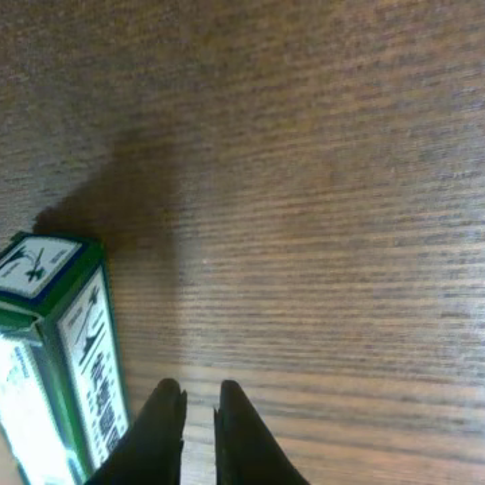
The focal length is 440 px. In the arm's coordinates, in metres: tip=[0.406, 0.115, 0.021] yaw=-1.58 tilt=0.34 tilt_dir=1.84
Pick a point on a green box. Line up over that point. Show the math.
Green box: pixel (31, 309)
Going straight down, the gripper lands at: (230, 323)
Gap right in the image ~ -0.035 m
Gap up in the image ~ 0.020 m
Image right, in the arm's axes = (cos(yaw), sin(yaw)) = (cos(-1.58), sin(-1.58)) = (-0.009, -1.000)
Image up, in the arm's axes = (-sin(yaw), cos(yaw)) = (1.000, -0.009)
Move = gap right * image right + gap up * image up = -0.035 * (-0.009, -1.000) + 0.020 * (1.000, -0.009) = (0.020, 0.035) m
Goal = tip + move = (0.406, 0.115) + (0.020, 0.035) = (0.426, 0.150) m
Length of the move = sqrt(0.020**2 + 0.035**2) = 0.040 m
Lined up before moving (within 0.02 m)? 0.040 >= 0.02, so no
